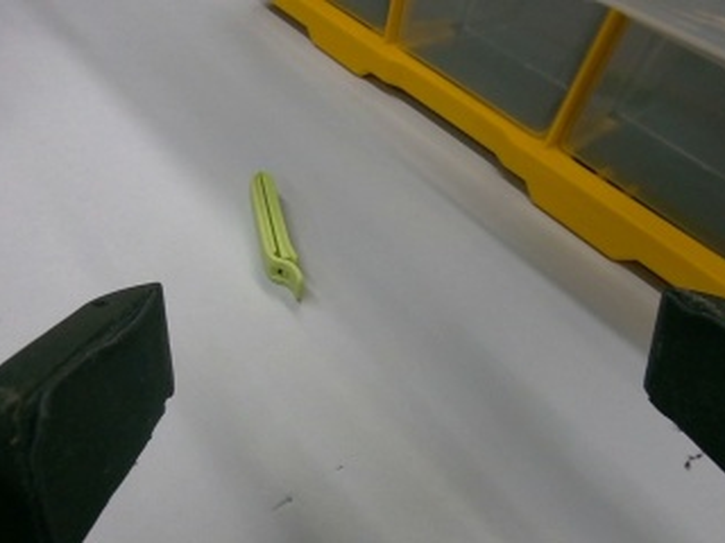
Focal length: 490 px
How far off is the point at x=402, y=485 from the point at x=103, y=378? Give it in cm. Approx. 10.8 cm.
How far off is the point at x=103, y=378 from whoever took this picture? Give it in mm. Approx. 67 mm.
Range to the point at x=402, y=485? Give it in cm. Approx. 15.0 cm.
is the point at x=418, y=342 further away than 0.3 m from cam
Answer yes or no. No.
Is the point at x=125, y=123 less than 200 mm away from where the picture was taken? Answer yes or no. No.
